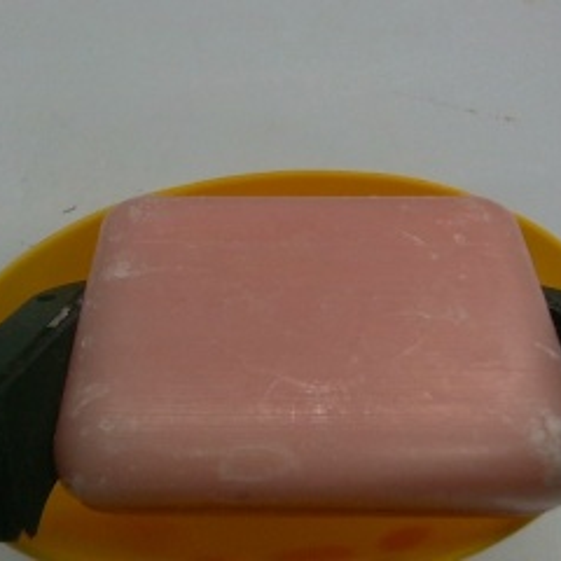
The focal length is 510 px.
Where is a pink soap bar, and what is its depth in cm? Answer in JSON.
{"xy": [319, 368], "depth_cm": 6.8}
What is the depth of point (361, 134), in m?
0.182
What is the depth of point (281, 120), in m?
0.184
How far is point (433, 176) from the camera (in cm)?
17.6
